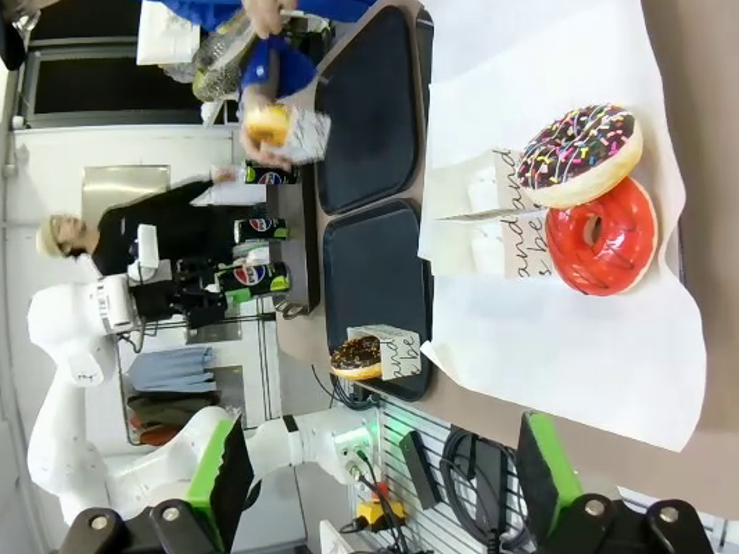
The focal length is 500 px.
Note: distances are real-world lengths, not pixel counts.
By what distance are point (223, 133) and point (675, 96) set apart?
4.908 metres

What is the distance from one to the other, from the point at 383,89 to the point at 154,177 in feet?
14.365

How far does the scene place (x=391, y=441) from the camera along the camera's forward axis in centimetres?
103.7

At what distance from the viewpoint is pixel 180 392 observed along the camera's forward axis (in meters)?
4.468

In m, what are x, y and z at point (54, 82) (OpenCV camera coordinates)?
(-3.176, -1.982, 4.107)

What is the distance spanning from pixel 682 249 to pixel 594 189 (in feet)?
0.272

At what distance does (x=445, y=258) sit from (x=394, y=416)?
0.602 metres

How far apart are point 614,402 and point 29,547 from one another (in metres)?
5.147

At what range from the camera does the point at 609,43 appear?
1.062ft

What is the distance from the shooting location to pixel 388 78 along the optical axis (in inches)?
25.81

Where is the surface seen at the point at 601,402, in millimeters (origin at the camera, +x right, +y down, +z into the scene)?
(176, 95, 346)

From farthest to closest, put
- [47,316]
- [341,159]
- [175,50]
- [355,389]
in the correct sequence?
[175,50], [355,389], [341,159], [47,316]

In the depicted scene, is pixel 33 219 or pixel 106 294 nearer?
pixel 106 294

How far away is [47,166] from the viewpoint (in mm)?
4070

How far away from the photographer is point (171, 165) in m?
4.525

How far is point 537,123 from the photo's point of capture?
407 millimetres

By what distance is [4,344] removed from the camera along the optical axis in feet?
12.243

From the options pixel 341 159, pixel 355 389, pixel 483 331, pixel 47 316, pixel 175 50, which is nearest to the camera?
pixel 483 331

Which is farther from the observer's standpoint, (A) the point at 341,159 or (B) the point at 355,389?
(B) the point at 355,389

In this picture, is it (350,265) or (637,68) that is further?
(350,265)

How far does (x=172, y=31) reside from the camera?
90.82 inches

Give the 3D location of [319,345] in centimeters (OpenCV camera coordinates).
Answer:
(-9.8, 13.5, 97.6)

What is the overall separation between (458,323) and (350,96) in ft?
1.471
